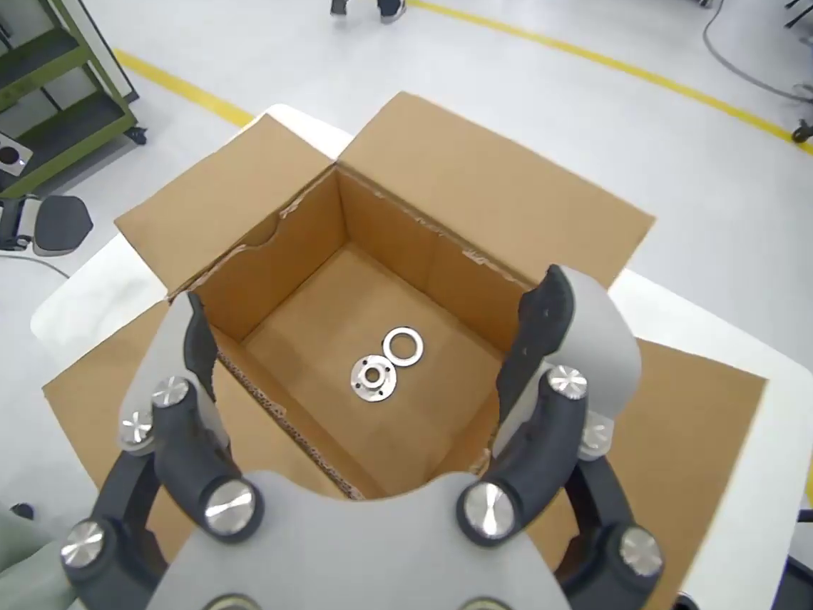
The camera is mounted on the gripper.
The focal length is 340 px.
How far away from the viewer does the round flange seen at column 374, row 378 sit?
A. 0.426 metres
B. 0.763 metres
A
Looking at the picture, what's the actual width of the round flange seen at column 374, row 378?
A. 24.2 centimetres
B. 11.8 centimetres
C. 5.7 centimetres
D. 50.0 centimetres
C
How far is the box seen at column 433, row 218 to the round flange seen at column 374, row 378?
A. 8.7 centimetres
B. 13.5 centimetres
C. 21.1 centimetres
C
